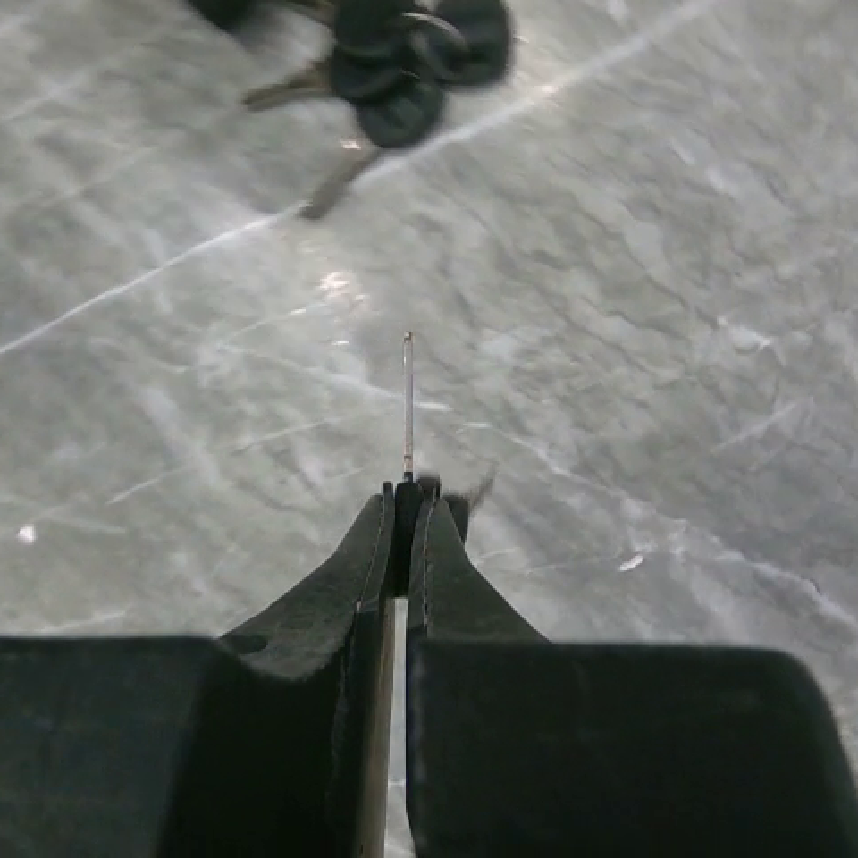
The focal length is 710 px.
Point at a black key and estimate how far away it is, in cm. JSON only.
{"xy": [397, 120], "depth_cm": 22.4}
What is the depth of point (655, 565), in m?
0.241
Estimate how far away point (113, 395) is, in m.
0.286
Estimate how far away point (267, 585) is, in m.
0.287
